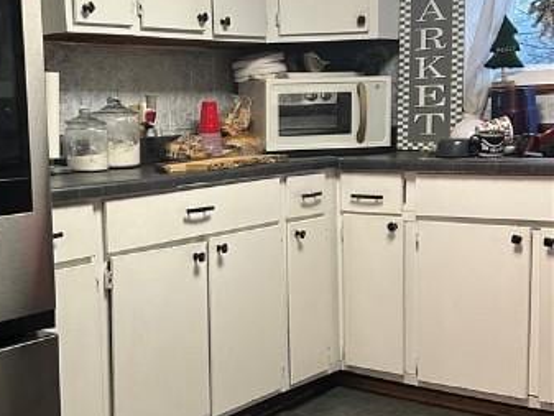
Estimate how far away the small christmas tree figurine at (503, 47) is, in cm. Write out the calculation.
Edge pixels: (505, 15), (505, 70)
Physical size: about 22.0 cm
Size in the image = 70 - 15 = 55 px
Focal length: about 940 px
Distance = focal length * physical size / size in the image = 940 * 22.0 / 55 = 376.0 cm
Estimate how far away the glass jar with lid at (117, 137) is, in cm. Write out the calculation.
Edge pixels: (115, 98), (129, 168)
Physical size: about 25.3 cm
Size in the image = sqrt((129 - 115)^2 + (168 - 98)^2) = 71 px
Distance = focal length * physical size / size in the image = 940 * 25.3 / 71 = 335.0 cm
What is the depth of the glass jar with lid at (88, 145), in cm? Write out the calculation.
Edge pixels: (85, 110), (85, 172)
Physical size: about 21.1 cm
Size in the image = 172 - 110 = 62 px
Distance = focal length * physical size / size in the image = 940 * 21.1 / 62 = 319.9 cm
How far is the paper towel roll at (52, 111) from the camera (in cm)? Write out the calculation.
Edge pixels: (52, 71), (54, 161)
Physical size: about 28.7 cm
Size in the image = sqrt((54 - 52)^2 + (161 - 71)^2) = 90 px
Distance = focal length * physical size / size in the image = 940 * 28.7 / 90 = 299.8 cm
